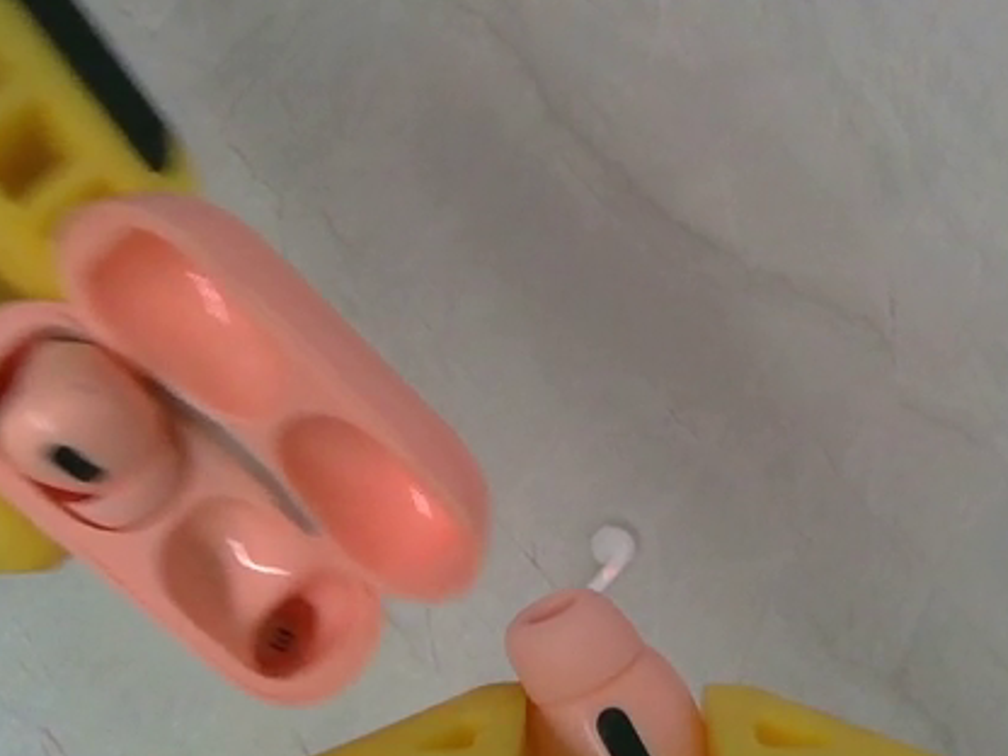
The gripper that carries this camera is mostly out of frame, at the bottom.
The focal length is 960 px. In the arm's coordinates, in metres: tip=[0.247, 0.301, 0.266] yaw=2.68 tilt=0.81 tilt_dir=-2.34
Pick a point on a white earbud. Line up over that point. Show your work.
White earbud: pixel (609, 556)
Spot straight below the gripper: (617, 738)
Error right in the image: about 0.075 m
Error up in the image: about 0.049 m
Image right, in the arm's axes = (cos(yaw), sin(yaw)) = (cos(2.68), sin(2.68)) = (-0.895, 0.445)
Image up, in the arm's axes = (-sin(yaw), cos(yaw)) = (-0.445, -0.895)
Move = error right * image right + error up * image up = 0.075 * (-0.895, 0.445) + 0.049 * (-0.445, -0.895) = (-0.089, -0.010) m
Goal = tip + move = (0.247, 0.301) + (-0.089, -0.010) = (0.158, 0.291) m
Length of the move = sqrt((-0.089)^2 + (-0.010)^2) = 0.090 m
Lined up before the move (within 0.02 m)? 0.090 >= 0.02, so no
